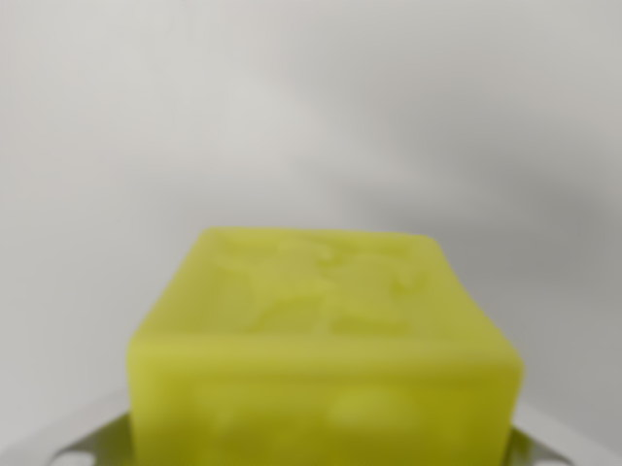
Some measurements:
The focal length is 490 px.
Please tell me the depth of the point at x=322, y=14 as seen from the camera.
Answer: Roughly 201 mm from the viewpoint.
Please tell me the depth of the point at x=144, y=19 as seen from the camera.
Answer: Roughly 201 mm from the viewpoint.
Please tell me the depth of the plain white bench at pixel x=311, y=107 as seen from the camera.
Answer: Roughly 211 mm from the viewpoint.
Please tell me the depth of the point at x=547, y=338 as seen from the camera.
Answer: Roughly 243 mm from the viewpoint.
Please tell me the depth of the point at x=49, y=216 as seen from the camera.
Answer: Roughly 224 mm from the viewpoint.
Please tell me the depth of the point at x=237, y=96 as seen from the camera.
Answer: Roughly 210 mm from the viewpoint.
